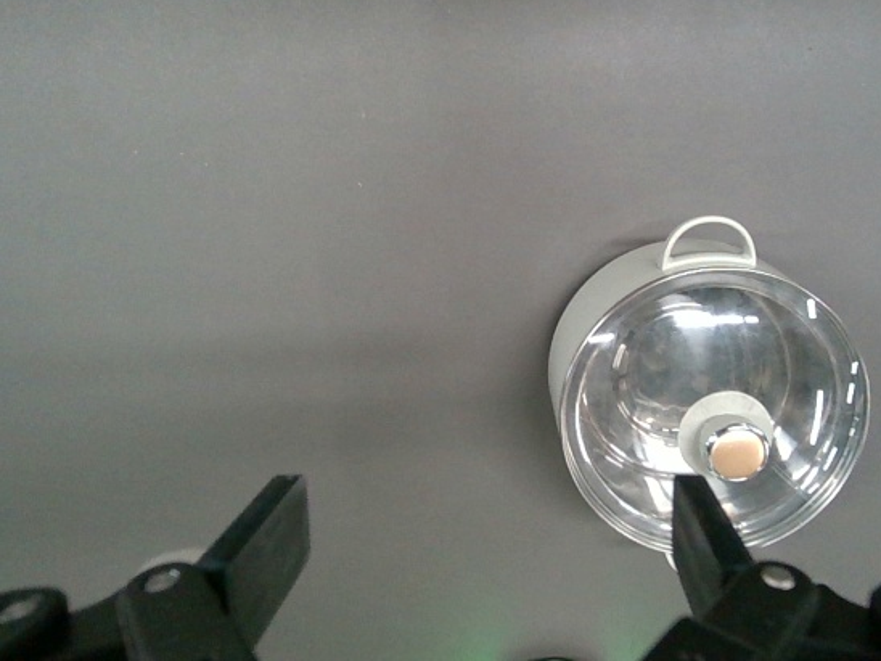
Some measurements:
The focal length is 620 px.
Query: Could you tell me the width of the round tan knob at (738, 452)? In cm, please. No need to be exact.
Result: 4 centimeters
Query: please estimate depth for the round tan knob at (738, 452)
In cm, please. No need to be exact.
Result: 42 centimeters
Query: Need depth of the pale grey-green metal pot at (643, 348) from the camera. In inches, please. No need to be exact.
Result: 23 inches
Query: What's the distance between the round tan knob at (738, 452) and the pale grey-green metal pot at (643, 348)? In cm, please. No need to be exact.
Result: 17 centimeters
